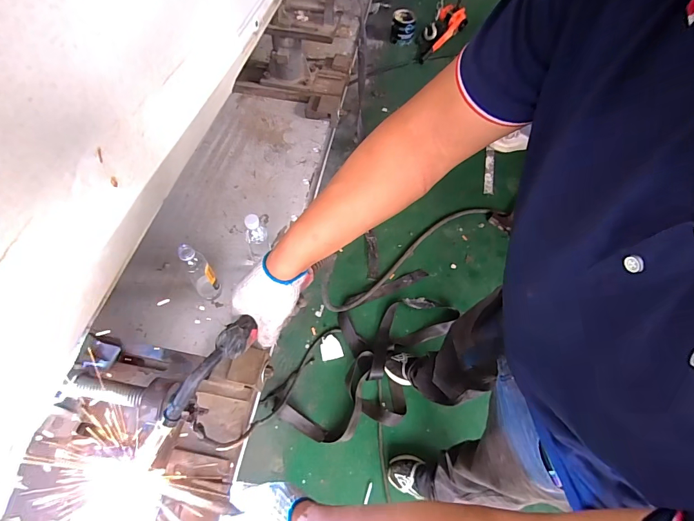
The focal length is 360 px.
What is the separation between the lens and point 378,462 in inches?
47.74

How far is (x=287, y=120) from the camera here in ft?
4.15

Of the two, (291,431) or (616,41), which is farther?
(291,431)

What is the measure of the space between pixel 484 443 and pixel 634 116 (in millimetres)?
621

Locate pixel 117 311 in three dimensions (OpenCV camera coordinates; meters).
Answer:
(-0.550, 0.123, 0.866)

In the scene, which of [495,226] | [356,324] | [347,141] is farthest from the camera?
[347,141]

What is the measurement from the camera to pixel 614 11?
8.38 inches

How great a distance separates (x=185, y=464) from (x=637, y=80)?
853mm

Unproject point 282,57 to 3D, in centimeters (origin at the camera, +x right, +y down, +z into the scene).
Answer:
(-21.2, -66.6, 118.7)

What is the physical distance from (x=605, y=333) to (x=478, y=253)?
1.42 meters

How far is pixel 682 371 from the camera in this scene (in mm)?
203

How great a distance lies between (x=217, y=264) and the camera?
959 millimetres

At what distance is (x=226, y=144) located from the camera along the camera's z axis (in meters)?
1.20

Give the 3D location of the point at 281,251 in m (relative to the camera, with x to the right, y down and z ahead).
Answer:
(-0.079, -0.011, 0.438)

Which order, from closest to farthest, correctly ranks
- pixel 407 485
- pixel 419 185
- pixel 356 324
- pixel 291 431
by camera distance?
pixel 419 185, pixel 407 485, pixel 291 431, pixel 356 324

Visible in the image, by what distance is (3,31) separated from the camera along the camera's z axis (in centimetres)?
26.5

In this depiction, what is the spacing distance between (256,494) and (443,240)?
136.8 cm

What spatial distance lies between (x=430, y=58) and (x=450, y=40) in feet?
0.54

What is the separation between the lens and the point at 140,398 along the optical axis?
53.3 centimetres

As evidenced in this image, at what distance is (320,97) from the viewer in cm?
129.3

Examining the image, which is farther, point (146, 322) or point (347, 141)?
point (347, 141)

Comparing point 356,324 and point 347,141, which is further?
point 347,141

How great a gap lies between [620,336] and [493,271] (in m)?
1.38
